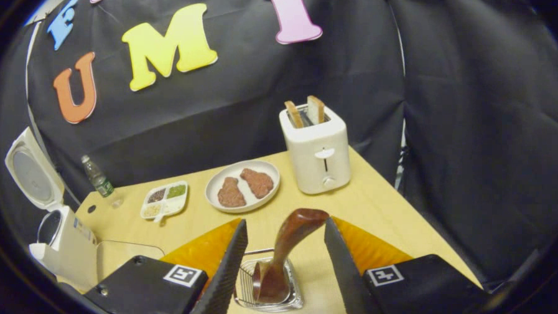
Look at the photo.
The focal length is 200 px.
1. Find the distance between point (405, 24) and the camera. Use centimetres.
~49.2 centimetres
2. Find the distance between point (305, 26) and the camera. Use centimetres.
~54.8 centimetres
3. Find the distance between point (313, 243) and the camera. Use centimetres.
~31.1 centimetres
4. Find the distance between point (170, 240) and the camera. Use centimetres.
~36.9 centimetres
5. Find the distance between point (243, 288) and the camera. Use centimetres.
~24.3 centimetres
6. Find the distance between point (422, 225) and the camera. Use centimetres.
~26.5 centimetres
